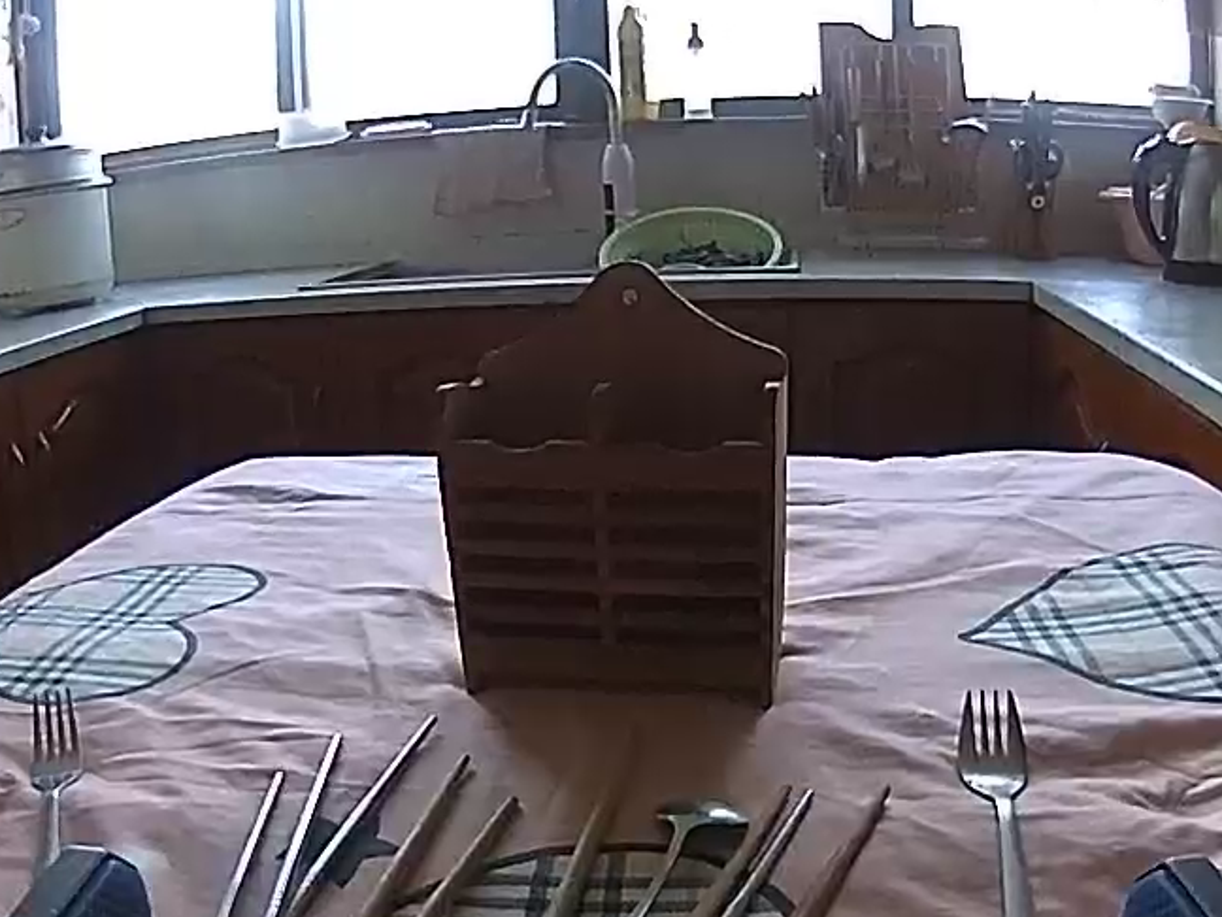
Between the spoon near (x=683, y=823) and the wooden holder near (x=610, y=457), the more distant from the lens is the wooden holder.
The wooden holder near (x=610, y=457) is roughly 147 mm across.
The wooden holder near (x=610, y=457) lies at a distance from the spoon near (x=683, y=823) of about 160 mm.
